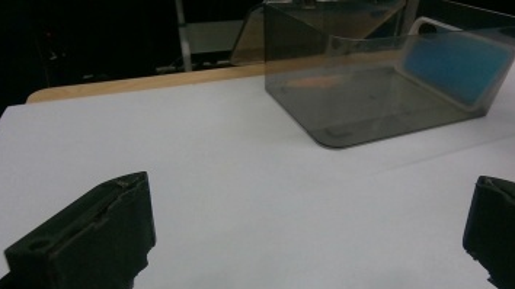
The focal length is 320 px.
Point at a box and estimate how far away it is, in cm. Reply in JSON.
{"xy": [387, 68], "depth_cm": 26.1}
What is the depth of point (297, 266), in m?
0.19
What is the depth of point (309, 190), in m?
0.25
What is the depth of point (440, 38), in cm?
26.4
